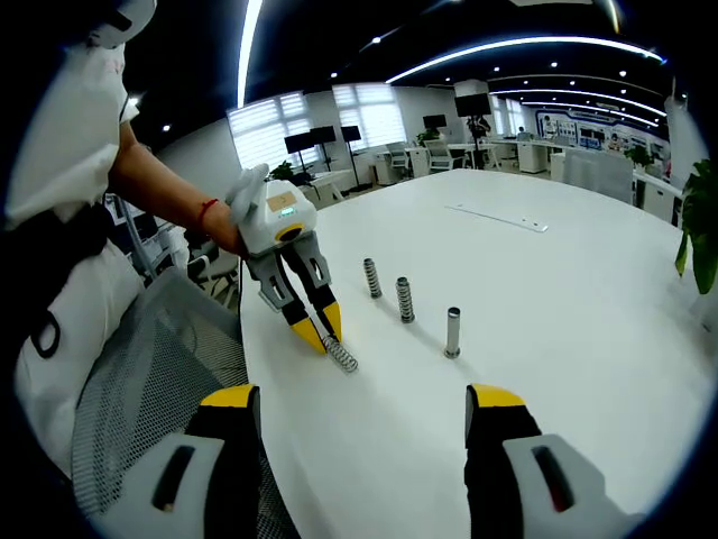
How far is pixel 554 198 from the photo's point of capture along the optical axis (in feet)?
1.813

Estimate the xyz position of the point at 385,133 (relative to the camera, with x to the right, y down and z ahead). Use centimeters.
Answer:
(50.0, -332.7, 468.9)

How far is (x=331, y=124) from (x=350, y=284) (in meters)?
4.980

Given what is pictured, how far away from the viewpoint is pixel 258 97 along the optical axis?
3.270 meters

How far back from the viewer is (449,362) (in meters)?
0.221

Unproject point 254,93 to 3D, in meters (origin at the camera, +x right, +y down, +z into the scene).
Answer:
(-2.101, -3.534, 3.136)

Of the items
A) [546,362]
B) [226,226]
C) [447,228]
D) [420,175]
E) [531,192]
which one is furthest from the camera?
[420,175]

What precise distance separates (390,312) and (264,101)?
505.1cm

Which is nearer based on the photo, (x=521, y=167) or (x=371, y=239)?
(x=371, y=239)

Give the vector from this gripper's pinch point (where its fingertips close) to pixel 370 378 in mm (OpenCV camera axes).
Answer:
(3, 42, 102)

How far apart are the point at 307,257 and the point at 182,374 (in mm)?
217

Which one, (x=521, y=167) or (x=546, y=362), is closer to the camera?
(x=546, y=362)

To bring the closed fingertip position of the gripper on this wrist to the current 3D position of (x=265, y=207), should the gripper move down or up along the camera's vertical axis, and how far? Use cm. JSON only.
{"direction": "up", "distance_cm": 12.4}

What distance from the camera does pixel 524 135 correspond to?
13.732 feet

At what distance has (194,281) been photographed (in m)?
1.642

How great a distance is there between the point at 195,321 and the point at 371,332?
0.275 m

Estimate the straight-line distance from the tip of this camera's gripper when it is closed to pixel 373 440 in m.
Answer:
0.090

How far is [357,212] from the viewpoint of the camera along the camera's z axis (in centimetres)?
76.5

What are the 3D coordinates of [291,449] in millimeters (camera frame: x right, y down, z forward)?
(-68, 160, 170)

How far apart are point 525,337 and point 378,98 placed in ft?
19.148

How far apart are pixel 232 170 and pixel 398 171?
10.860 feet

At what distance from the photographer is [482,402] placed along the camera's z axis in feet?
0.292

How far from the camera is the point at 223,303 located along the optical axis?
6.367 feet

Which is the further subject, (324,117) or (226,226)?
(324,117)

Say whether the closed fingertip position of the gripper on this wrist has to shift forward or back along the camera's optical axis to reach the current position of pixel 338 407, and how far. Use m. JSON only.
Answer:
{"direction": "forward", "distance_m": 0.081}

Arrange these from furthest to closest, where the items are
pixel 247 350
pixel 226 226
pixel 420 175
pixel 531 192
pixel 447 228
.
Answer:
pixel 420 175 → pixel 531 192 → pixel 447 228 → pixel 247 350 → pixel 226 226

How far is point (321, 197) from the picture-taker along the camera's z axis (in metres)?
2.835
